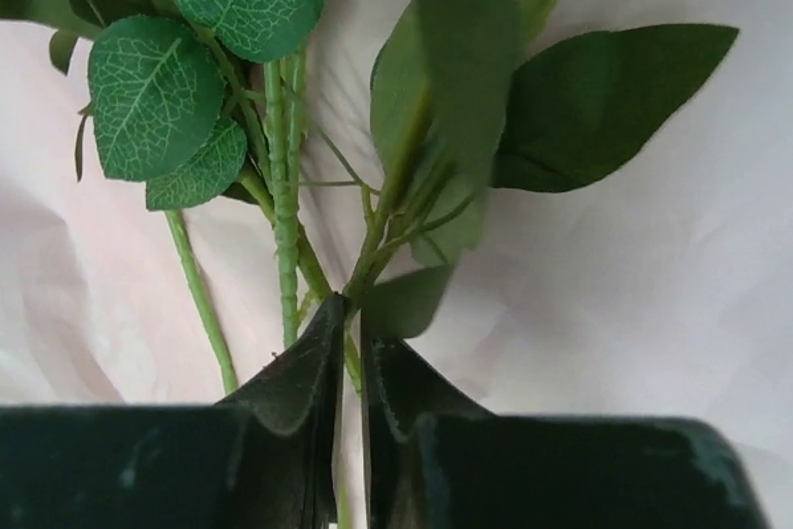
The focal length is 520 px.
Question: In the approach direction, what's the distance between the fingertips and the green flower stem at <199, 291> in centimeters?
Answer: 3.4 centimeters more.

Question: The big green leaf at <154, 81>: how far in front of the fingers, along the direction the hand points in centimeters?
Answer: 2.2 centimeters from the fingertips.

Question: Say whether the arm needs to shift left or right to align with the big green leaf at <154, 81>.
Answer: From what I can see, left.

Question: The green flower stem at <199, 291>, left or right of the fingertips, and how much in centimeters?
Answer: Something like 6.2 centimeters to the left.

